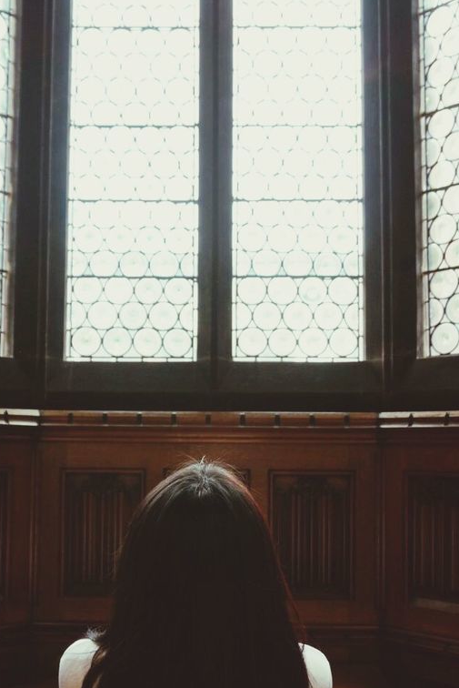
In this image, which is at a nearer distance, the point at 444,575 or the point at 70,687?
the point at 70,687

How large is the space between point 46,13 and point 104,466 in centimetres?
198

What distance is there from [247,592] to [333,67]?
286 centimetres

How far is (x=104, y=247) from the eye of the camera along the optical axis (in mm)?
3382

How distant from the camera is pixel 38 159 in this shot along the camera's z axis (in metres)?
3.34

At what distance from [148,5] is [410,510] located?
244 cm

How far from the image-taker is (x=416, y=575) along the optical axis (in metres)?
2.79

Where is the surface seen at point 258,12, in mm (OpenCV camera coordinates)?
(124, -1446, 3554)

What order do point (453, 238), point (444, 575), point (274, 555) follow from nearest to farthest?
1. point (274, 555)
2. point (444, 575)
3. point (453, 238)

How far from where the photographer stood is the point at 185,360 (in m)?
3.27

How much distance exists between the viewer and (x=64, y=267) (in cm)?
333

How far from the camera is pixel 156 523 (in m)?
1.15

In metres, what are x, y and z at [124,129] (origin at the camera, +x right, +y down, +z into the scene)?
(-0.46, -0.93, 3.47)

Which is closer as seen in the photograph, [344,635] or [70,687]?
[70,687]

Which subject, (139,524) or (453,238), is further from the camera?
(453,238)

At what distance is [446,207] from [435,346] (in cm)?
57

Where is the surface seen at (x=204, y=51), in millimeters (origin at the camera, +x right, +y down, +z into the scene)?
(-114, -1262, 3493)

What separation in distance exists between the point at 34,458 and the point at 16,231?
3.30ft

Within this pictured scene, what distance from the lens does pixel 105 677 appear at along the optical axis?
112 cm

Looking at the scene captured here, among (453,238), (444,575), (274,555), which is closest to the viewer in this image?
(274,555)

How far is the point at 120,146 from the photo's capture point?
11.3 feet

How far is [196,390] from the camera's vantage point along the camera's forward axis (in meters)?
3.22

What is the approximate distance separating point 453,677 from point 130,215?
7.29ft
